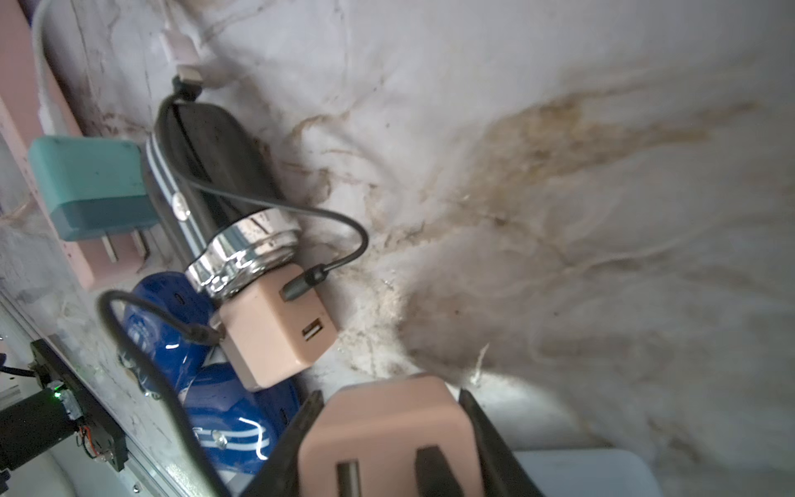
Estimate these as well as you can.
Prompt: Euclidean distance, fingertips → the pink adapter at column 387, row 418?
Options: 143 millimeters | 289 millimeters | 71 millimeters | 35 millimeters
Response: 35 millimeters

